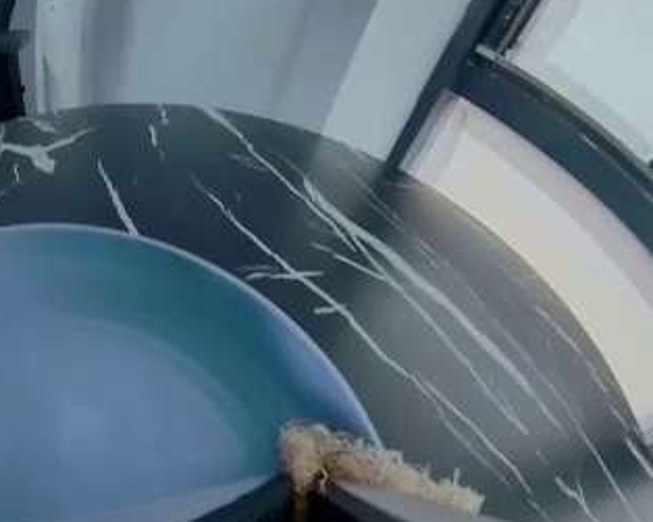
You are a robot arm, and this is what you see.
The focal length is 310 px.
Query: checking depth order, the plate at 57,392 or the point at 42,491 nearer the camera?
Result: The point at 42,491
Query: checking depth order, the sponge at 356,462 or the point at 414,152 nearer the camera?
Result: The sponge at 356,462
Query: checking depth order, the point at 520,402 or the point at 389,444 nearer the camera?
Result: The point at 389,444
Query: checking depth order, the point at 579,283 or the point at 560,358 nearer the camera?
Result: The point at 560,358
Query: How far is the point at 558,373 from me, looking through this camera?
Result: 24.2 centimeters
